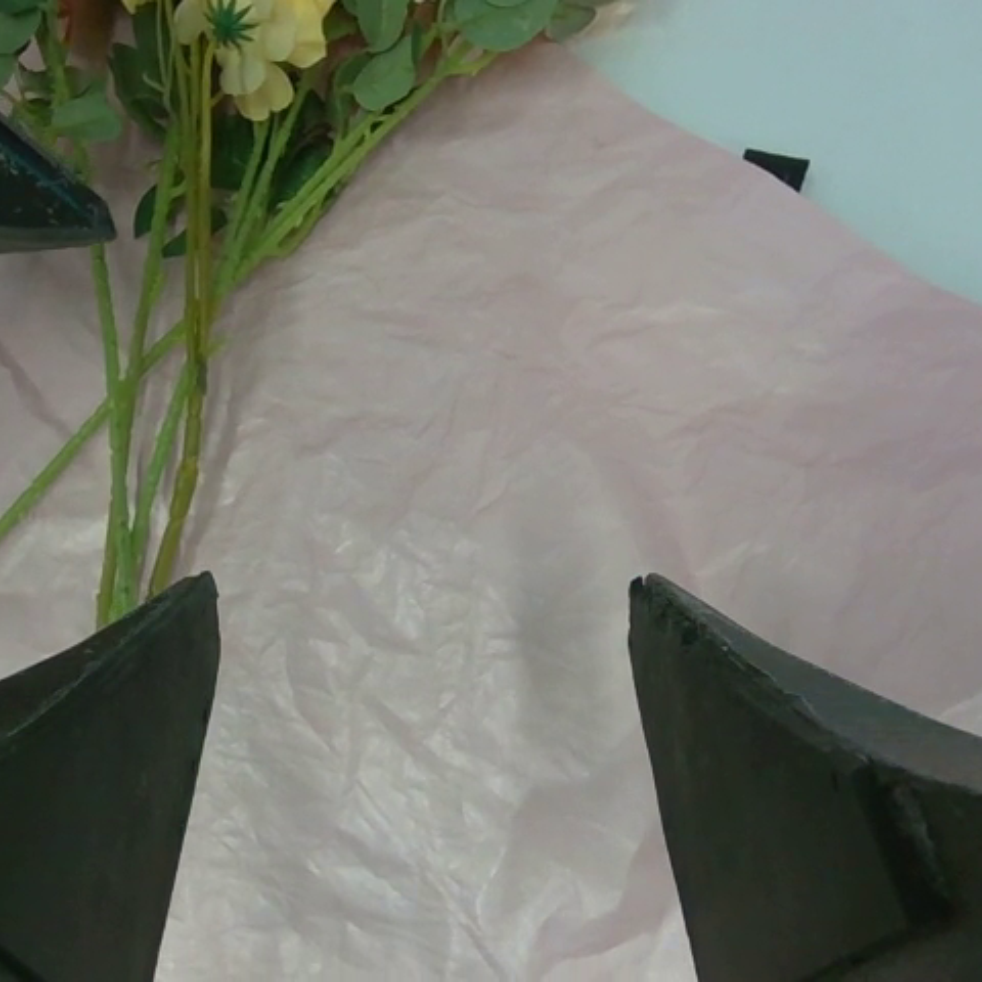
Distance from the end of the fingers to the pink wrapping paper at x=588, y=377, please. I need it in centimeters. about 19.7cm
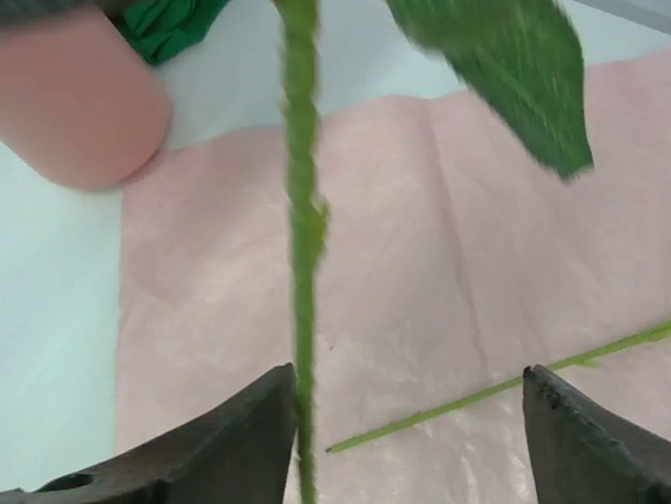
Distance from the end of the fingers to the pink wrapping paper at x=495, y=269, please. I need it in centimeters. about 26.8cm
